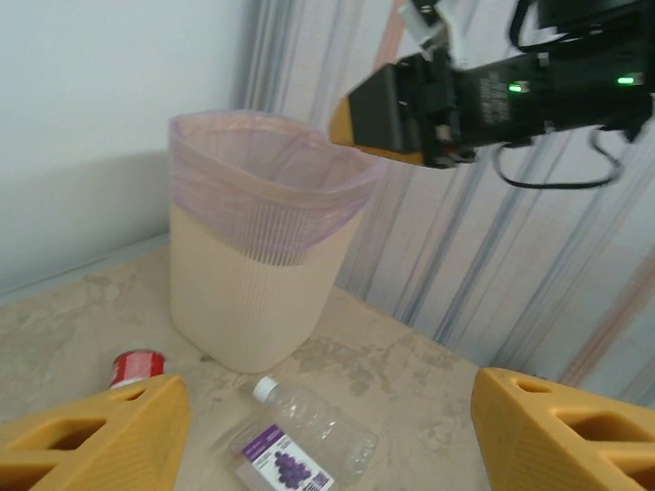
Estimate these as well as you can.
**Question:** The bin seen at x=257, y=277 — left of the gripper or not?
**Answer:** yes

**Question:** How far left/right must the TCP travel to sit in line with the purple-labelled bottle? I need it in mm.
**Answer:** left by 32

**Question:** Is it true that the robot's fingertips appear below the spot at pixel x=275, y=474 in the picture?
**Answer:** no

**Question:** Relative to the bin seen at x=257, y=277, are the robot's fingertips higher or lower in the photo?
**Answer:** lower

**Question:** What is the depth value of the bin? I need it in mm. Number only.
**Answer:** 469

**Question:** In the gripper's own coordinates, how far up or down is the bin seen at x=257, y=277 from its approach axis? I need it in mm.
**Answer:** down by 171

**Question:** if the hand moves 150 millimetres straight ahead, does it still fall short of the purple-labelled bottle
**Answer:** yes

